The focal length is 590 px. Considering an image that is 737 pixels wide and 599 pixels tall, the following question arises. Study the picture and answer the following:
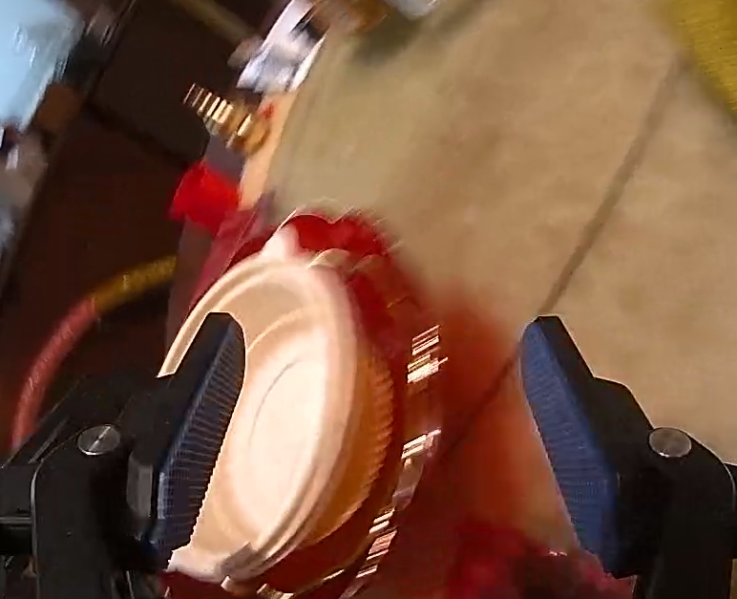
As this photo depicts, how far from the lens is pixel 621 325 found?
0.221 metres

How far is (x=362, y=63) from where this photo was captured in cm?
44.5

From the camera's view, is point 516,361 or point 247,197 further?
point 247,197

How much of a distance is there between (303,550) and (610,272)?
0.539 ft

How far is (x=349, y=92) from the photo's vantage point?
0.443 metres

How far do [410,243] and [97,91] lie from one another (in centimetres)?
115.3

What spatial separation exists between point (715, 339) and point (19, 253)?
1169 millimetres

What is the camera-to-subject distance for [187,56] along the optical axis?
138.8 centimetres

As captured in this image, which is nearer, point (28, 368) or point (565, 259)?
point (565, 259)

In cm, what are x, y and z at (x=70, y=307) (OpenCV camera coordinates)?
(-59.1, 3.6, 107.0)

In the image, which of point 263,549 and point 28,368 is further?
point 28,368

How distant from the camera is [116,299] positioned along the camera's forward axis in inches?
41.65

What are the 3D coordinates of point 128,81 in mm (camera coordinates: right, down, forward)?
(-577, -496, 1247)

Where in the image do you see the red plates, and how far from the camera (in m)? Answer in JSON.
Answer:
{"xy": [403, 423], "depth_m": 0.195}

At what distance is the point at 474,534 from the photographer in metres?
0.211

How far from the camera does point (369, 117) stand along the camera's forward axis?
408 millimetres

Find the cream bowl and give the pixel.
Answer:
(293, 414)

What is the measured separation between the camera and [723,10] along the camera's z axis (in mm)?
200

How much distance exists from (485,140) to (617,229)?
10.7cm
